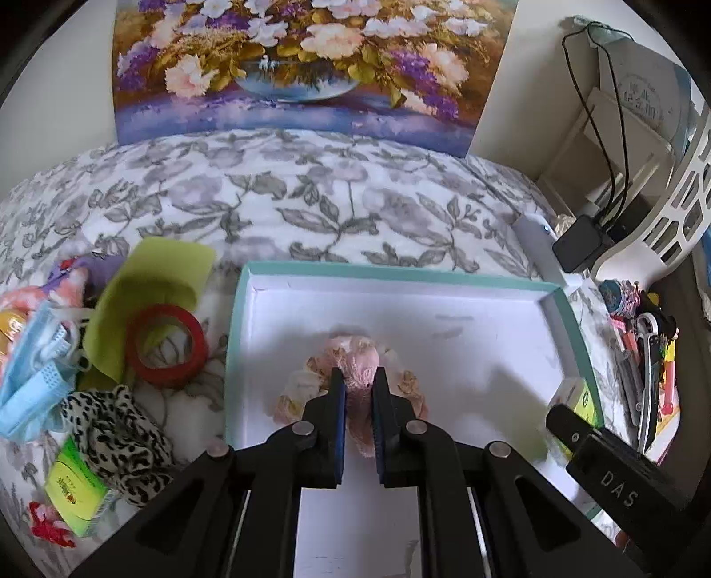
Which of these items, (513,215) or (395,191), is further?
(513,215)

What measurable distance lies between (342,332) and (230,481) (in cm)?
13.4

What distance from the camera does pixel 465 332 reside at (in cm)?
20.7

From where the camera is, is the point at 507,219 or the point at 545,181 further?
the point at 545,181

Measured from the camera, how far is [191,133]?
299 mm

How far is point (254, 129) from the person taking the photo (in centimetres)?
31.8

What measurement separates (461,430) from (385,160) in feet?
1.05

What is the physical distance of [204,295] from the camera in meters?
0.18

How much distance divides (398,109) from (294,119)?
0.15m

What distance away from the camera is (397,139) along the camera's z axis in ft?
1.18

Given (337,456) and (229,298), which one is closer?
(337,456)

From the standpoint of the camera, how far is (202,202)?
22.5cm

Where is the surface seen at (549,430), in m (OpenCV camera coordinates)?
(0.124, 0.079, 0.128)

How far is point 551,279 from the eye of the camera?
0.26m

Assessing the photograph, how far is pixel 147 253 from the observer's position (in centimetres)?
13.7

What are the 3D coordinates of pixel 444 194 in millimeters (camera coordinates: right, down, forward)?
(112, -138, 306)

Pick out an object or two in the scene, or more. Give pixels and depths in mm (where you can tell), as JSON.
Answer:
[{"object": "red tape roll", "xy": [166, 347], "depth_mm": 156}, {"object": "pink floral scrunchie", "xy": [355, 358], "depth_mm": 130}, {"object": "yellow-green cloth", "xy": [155, 284], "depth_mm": 143}, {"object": "teal-rimmed white tray", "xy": [400, 271], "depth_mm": 192}, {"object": "leopard-print scrunchie", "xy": [119, 436]}]

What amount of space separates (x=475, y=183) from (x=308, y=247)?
0.28 meters
